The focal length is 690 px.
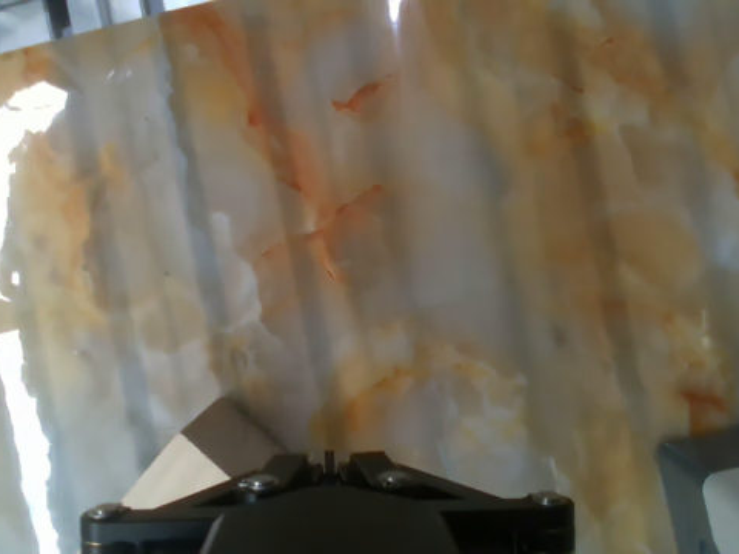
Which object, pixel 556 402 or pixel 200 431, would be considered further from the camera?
pixel 556 402

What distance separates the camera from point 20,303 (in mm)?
289

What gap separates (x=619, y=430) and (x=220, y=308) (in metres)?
0.170

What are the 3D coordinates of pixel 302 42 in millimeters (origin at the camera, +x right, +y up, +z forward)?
(-27, 96, 283)

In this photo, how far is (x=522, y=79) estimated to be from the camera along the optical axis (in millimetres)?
281

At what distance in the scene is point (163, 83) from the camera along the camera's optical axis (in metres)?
0.285

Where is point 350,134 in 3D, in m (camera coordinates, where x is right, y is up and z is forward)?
(-0.008, 0.058, 0.284)

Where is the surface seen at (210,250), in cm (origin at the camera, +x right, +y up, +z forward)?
(-6.6, 1.1, 28.7)

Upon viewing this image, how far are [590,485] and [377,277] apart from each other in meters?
0.120

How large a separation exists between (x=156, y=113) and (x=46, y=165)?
0.168ft

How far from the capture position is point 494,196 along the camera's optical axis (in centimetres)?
28.4

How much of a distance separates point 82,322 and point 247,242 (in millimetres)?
78

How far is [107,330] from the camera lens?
28.9 cm

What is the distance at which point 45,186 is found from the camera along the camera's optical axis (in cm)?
28.7

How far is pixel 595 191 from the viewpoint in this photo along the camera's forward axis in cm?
28.3

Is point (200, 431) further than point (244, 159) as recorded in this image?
No

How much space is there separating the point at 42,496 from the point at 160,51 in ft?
0.637

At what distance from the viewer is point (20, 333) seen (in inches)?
11.42

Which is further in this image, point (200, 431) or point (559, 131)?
point (559, 131)

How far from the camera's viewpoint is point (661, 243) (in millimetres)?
283

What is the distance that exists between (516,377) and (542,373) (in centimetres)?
1.1
